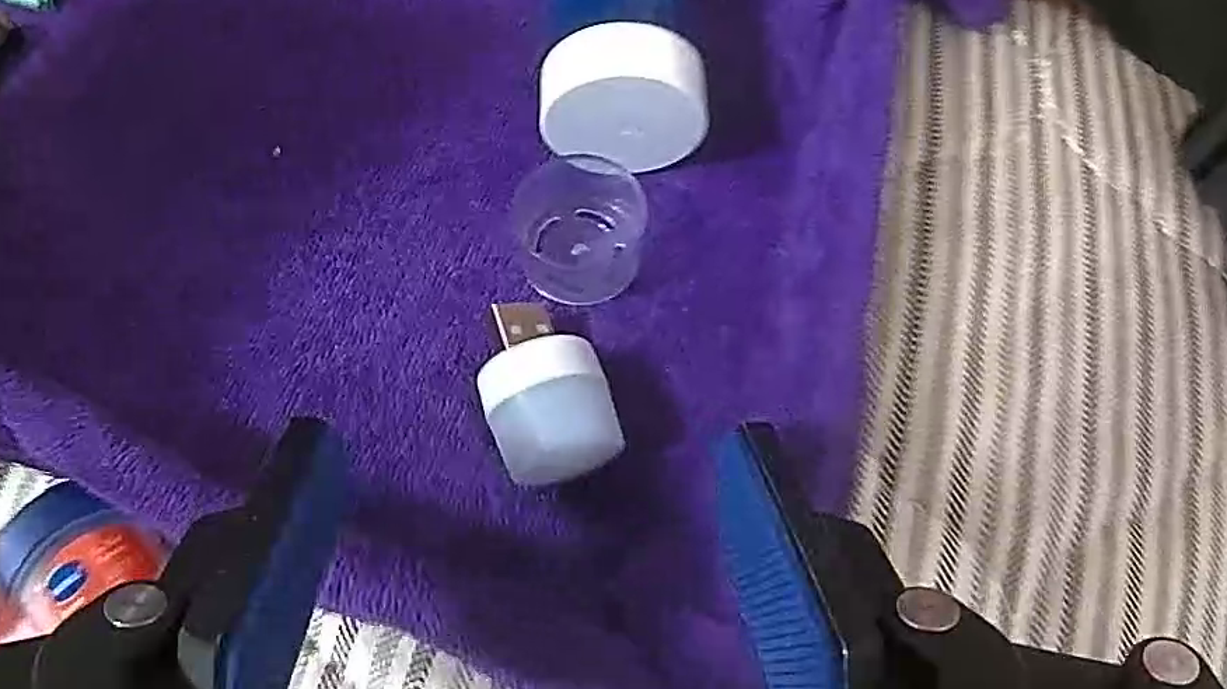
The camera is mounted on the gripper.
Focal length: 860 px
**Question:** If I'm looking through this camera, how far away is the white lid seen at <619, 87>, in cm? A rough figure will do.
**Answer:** 17

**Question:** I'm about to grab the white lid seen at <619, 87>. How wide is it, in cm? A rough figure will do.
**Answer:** 3

